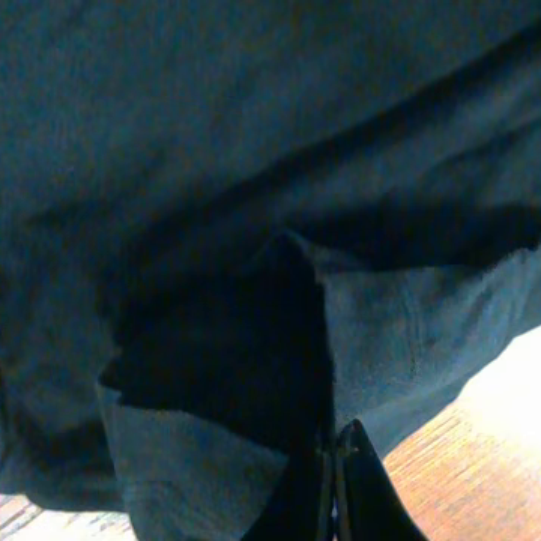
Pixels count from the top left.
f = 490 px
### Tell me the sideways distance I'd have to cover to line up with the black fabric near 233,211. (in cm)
Left by 3.4 centimetres.

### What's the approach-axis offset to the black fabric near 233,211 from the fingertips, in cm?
8.4 centimetres.

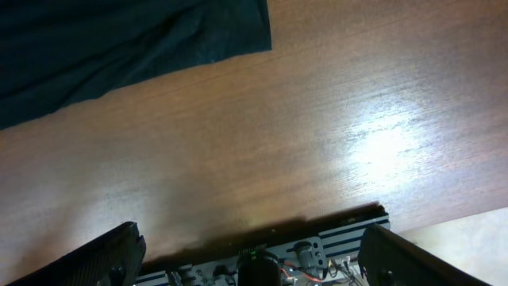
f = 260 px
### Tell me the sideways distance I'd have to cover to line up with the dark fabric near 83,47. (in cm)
Left by 18.9 centimetres.

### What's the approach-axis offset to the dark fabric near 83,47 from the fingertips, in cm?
23.0 centimetres.

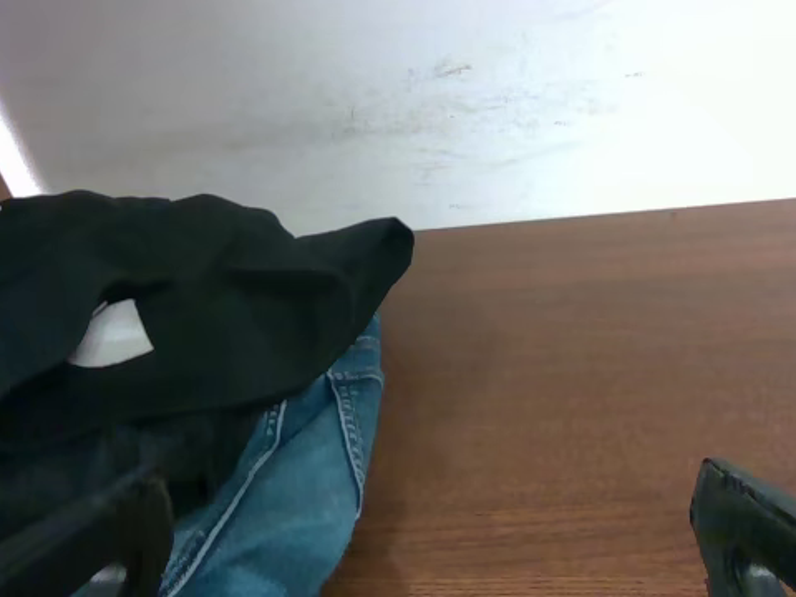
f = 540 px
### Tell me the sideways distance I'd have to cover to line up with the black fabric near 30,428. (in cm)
Left by 13.8 centimetres.

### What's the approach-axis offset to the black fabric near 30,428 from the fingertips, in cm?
7.3 centimetres.

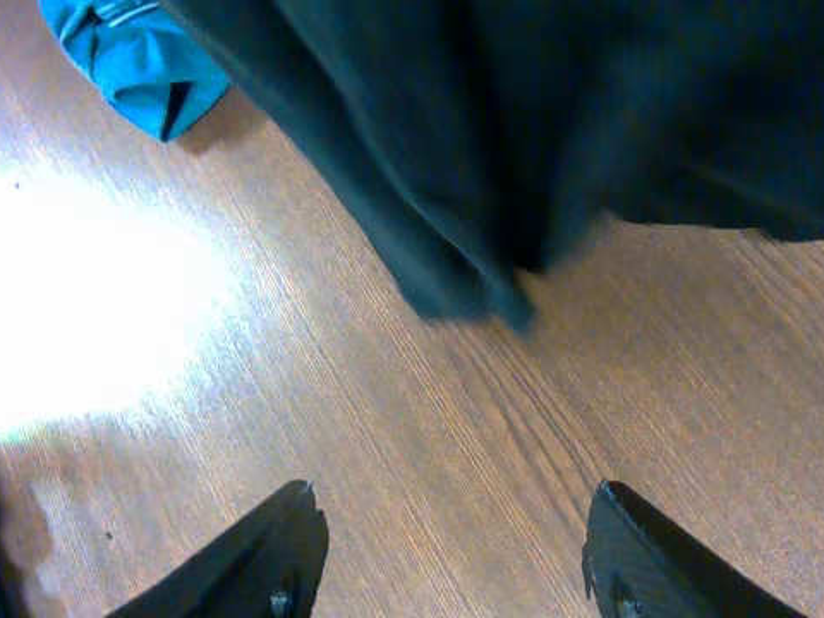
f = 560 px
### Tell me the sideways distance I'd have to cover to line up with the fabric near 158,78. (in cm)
Left by 19.8 centimetres.

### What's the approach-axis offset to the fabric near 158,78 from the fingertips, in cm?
32.5 centimetres.

